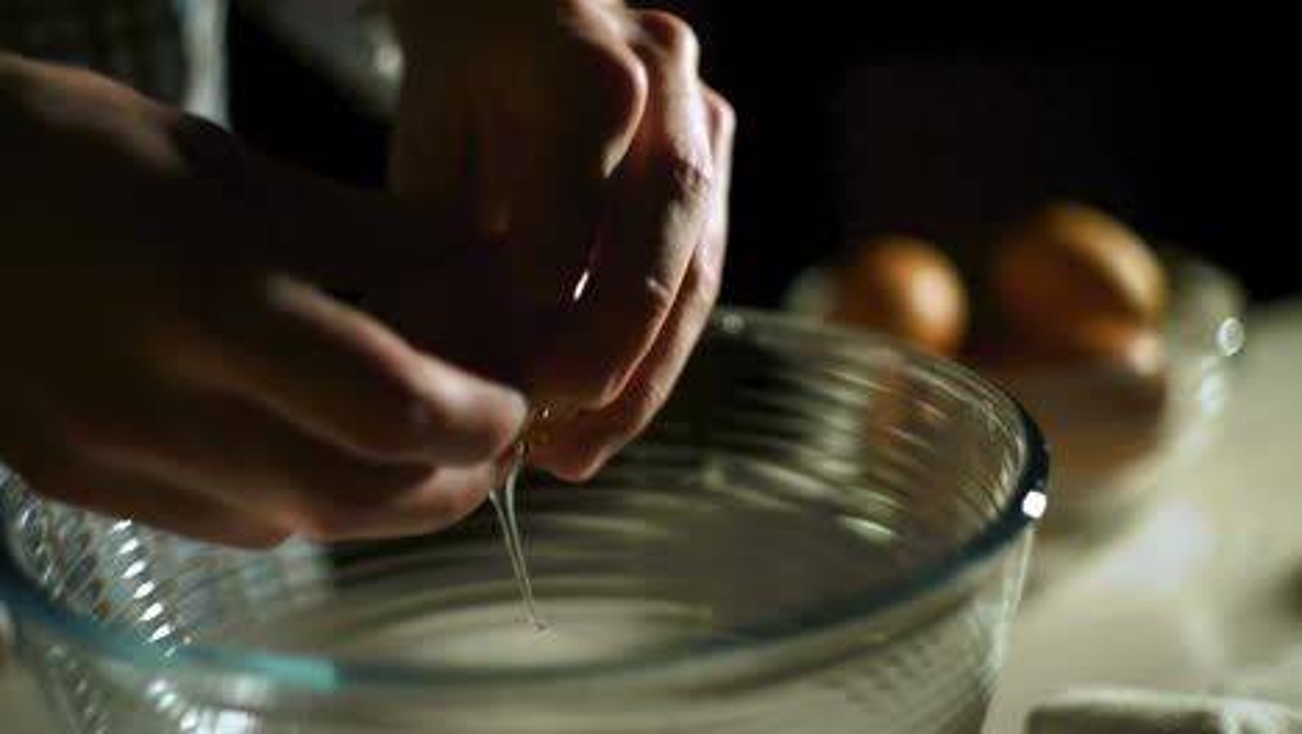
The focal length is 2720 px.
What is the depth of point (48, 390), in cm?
47.0
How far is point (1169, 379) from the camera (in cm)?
85.1
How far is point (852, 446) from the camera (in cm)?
63.0
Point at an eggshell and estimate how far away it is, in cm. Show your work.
Pixel: (905, 293)
Opposite edges: (847, 271), (966, 321)
Apparent span = √((966 - 847)² + (321 - 271)²) = 129 px
True span ≈ 4.5 cm
Distance = focal length · true span / apparent span = 2720 · 4.5 / 129 = 94.9 cm
